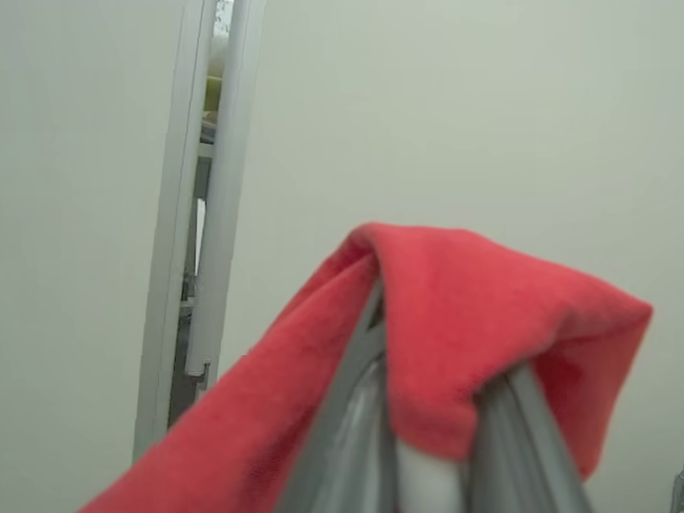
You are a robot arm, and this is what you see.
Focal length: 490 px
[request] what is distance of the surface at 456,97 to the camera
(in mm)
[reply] 676
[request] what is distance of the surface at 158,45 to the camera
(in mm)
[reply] 539
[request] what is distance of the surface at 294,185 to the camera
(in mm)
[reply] 618
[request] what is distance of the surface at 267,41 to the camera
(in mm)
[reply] 577
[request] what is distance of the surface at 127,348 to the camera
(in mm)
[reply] 575
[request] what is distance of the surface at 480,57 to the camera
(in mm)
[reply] 679
